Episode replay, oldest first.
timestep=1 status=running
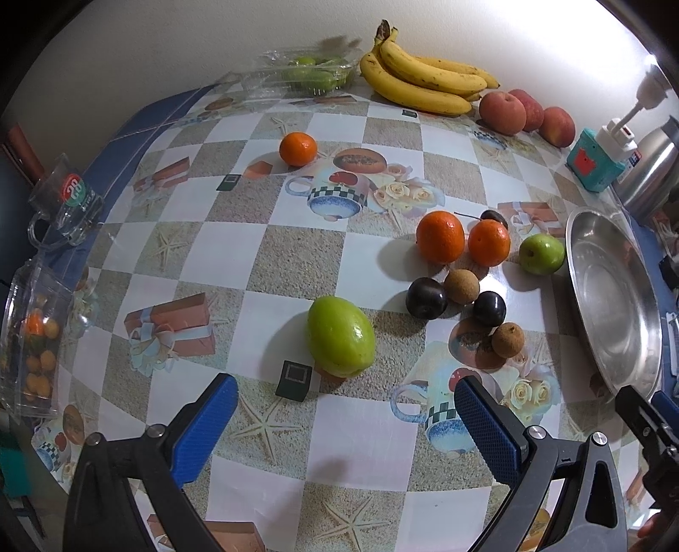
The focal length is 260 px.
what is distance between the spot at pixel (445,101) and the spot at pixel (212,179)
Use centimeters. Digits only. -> 31.1
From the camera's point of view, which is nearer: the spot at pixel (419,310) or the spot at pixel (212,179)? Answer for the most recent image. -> spot at pixel (419,310)
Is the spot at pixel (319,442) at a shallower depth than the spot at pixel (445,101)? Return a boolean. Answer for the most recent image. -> true
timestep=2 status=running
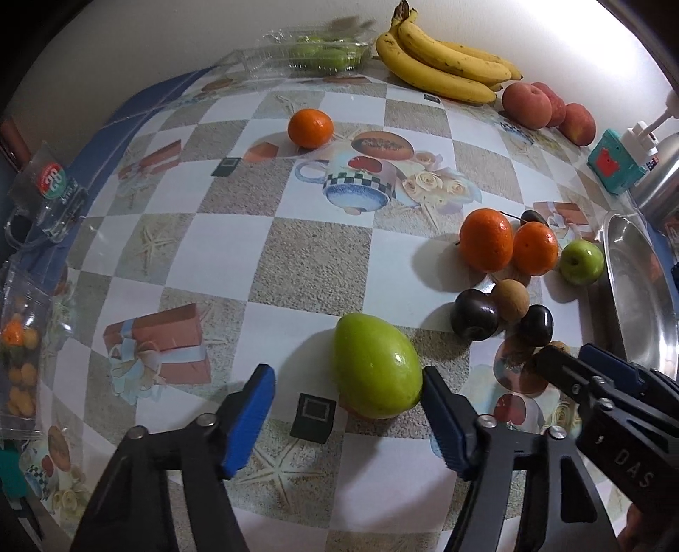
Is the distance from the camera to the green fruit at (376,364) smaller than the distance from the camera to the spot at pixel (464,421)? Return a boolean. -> false
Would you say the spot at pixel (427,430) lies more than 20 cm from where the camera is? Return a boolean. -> false
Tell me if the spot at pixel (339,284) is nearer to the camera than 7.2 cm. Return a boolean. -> false
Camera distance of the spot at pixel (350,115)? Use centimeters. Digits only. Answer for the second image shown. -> 20.8
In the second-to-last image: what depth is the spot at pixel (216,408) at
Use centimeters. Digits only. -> 8.6
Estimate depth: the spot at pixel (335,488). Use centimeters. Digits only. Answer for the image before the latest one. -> 13.5
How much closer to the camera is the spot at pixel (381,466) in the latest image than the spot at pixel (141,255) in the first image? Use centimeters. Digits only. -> 8.3
